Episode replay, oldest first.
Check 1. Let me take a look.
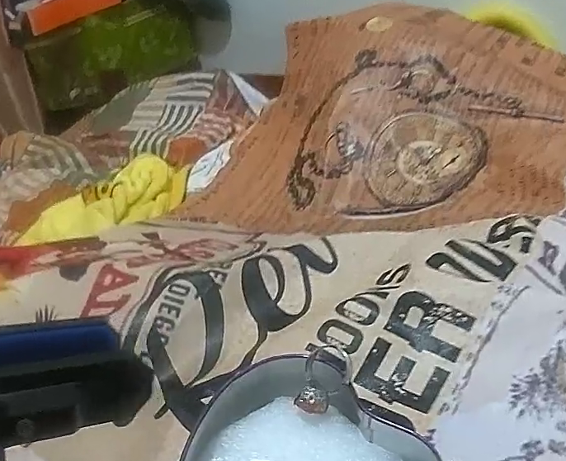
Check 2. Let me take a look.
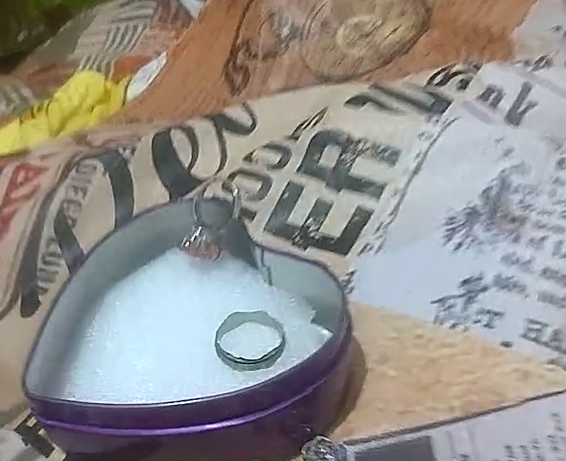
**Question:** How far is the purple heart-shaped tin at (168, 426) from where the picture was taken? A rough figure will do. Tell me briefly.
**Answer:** Somewhere near 13 centimetres.

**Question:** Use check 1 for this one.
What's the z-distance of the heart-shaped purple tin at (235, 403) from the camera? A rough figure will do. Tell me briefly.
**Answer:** It's roughly 20 centimetres from the lens.

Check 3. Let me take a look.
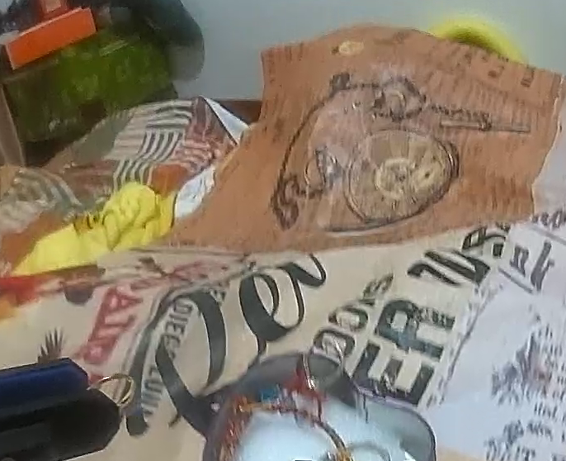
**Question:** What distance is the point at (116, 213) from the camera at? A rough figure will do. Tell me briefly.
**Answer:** 63 centimetres, roughly.

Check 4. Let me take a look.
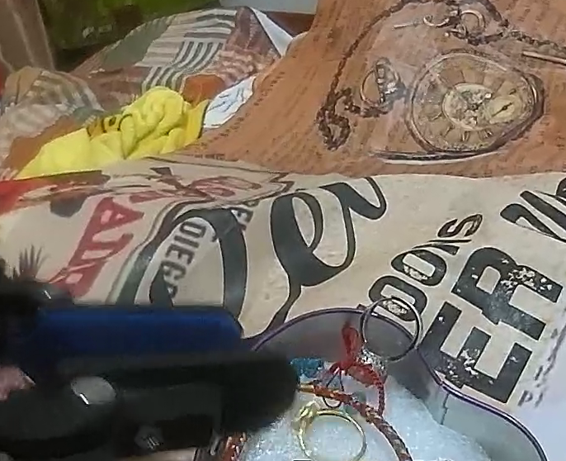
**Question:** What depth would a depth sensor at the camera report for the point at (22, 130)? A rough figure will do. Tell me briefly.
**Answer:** Looks like 78 centimetres.

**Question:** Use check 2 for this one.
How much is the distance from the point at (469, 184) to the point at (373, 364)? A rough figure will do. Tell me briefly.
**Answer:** I'd say 10 centimetres.

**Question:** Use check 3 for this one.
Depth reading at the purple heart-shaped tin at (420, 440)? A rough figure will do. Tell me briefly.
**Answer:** I'd estimate 20 centimetres.

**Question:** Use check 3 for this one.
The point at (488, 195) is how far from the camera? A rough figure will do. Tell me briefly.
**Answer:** Approximately 45 centimetres.

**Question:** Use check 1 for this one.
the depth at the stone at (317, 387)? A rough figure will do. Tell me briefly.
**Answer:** Close to 21 centimetres.

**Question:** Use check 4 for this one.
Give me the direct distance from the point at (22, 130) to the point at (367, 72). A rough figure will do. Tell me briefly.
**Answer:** That's roughly 60 centimetres.

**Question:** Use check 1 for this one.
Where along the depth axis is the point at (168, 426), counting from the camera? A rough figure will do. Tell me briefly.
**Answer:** Somewhere near 24 centimetres.

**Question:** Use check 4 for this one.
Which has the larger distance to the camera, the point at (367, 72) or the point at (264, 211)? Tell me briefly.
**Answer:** The point at (367, 72) sits farther back.

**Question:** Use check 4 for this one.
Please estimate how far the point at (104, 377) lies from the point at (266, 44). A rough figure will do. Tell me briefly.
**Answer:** Roughly 90 centimetres in a straight line.

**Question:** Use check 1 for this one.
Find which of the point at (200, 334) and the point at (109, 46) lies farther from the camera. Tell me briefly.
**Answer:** The point at (109, 46) is more distant.

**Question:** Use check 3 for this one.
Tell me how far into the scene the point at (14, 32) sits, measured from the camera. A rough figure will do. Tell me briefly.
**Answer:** Around 143 centimetres.

